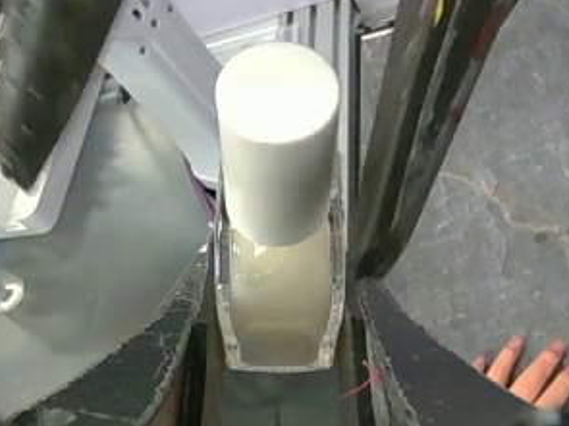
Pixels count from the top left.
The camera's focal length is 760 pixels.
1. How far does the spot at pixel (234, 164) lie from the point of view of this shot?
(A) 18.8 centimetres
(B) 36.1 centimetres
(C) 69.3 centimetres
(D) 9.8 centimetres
(D)
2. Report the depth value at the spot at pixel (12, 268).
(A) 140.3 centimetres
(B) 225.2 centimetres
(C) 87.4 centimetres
(C)
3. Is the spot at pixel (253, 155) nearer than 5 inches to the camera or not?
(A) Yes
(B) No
(A)
